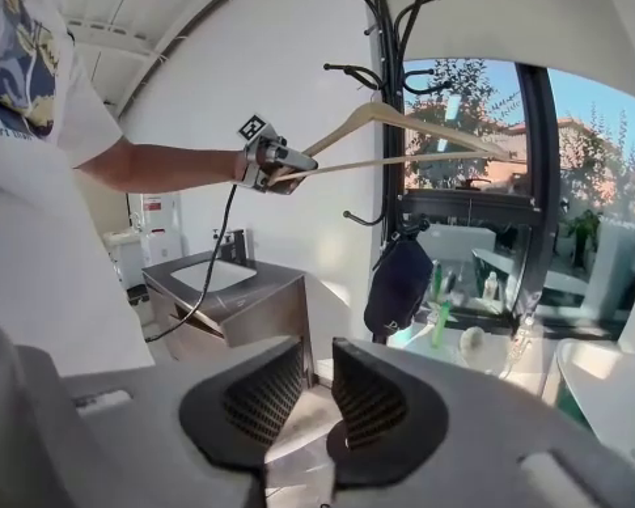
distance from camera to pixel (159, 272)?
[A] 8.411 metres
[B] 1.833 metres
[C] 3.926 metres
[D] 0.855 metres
D
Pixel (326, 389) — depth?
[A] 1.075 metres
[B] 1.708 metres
A
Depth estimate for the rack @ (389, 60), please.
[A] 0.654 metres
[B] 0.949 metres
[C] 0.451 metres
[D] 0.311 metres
D
